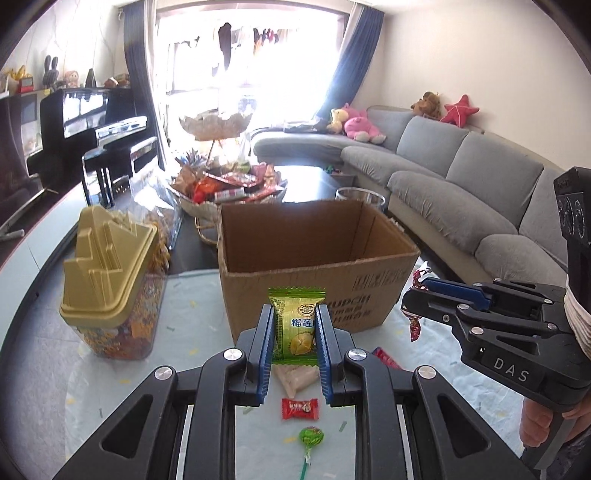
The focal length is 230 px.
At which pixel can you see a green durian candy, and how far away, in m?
(297, 328), 0.109 m

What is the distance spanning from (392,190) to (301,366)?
124.3 centimetres

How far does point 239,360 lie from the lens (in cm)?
7.1

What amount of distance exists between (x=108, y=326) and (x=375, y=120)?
109.01 inches

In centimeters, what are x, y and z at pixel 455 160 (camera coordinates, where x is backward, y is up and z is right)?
(-133.2, 60.0, 116.8)

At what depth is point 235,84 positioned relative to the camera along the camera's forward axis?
3.279 m

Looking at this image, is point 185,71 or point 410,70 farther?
point 185,71

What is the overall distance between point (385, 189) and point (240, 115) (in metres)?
1.140

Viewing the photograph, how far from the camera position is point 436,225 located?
37.05 inches

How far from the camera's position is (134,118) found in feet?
4.953

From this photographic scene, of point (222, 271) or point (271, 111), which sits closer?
point (222, 271)

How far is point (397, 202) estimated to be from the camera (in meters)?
1.256

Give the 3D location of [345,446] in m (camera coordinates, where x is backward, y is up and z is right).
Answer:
(-0.177, -0.230, 0.058)

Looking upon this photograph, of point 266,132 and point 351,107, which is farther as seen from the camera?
point 351,107

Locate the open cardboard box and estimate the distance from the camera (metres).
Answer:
(316,238), 0.379 metres

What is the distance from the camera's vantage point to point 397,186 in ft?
3.945

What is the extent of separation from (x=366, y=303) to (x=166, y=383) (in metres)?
0.261

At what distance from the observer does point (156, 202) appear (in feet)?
1.489

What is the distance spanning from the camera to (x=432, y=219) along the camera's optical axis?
0.957m
